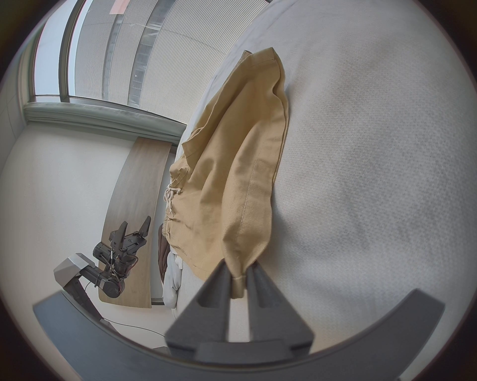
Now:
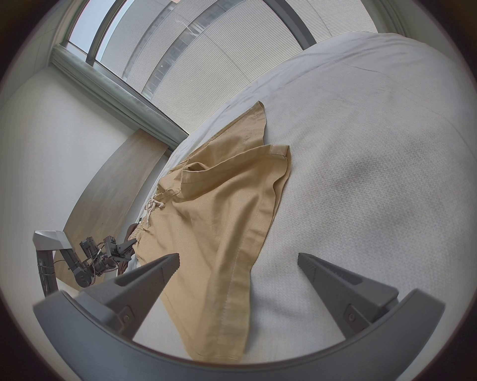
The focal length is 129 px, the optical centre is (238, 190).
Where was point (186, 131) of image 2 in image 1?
[183, 122]
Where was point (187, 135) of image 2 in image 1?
[185, 125]
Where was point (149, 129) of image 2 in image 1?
[147, 134]
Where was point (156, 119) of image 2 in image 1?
[151, 121]
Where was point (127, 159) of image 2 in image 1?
[137, 169]
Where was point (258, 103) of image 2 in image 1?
[246, 51]
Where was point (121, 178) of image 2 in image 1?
[138, 188]
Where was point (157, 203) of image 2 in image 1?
[174, 190]
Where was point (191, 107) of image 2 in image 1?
[179, 97]
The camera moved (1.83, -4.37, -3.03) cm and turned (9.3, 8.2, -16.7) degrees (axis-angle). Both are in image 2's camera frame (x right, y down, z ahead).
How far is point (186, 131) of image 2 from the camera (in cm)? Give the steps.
In image 1: (183, 122)
Lens distortion: too large to triangulate
Depth ≈ 127.9 cm
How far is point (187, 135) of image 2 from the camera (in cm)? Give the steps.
In image 1: (185, 125)
Lens distortion: too large to triangulate
Depth ≈ 121.5 cm
